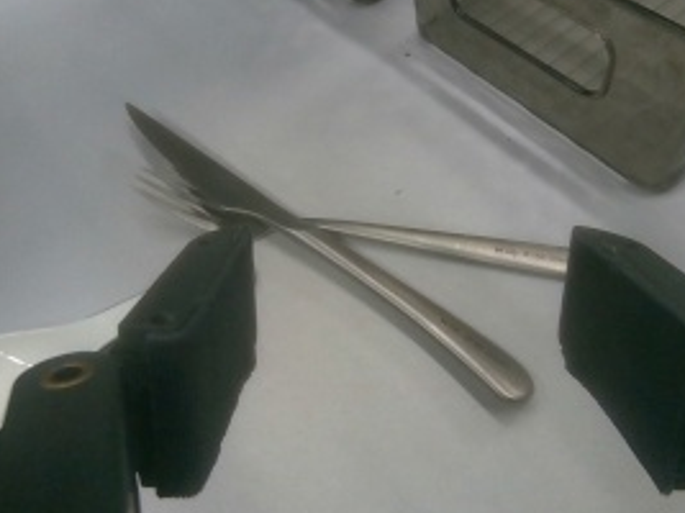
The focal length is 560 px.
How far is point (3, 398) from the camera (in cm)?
20.9
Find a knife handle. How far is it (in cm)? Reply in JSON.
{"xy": [470, 347], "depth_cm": 19.6}
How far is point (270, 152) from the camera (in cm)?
26.9
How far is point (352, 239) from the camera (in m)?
0.233
